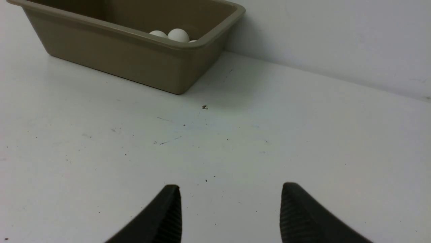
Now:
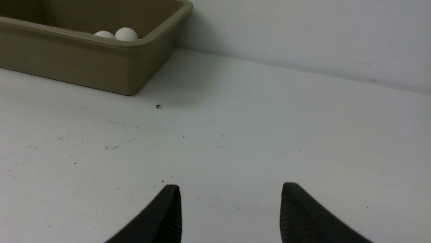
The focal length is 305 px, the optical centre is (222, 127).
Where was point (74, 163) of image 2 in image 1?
[125, 154]
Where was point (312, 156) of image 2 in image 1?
[359, 172]
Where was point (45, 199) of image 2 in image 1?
[96, 186]
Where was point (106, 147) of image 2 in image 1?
[154, 143]
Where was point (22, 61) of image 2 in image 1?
[82, 54]
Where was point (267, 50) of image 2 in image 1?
[316, 58]
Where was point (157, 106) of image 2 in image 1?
[203, 107]
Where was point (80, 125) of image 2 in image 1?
[131, 119]
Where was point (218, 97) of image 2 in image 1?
[263, 103]
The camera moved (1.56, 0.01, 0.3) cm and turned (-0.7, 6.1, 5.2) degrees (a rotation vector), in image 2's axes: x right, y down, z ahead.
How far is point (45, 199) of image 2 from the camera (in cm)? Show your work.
Match in image 1: (96, 186)
Lens distortion: small
With the camera's turn undone = (96, 186) rotated by (0.7, -6.1, -5.2) degrees = (63, 198)
Shift in x = 63 - 45 = 18 px
Pixels from centre = 63 - 222 = -159 px
Depth = (focal length × move right - pixels from centre × move ahead) / shift = (305 × 1.56 - (-159) × 0.3) / 18 = (475.8 - (-47.7)) / 18 = 523.5 / 18 = 29.1 cm
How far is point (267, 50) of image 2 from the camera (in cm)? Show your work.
Match in image 1: (316, 58)
Lens distortion: small
With the camera's turn undone = (316, 58) rotated by (0.7, -6.1, -5.2) degrees = (275, 49)
Shift in x = 275 - 267 = 8 px, too small to triangulate
Depth ≈ 57.6 cm
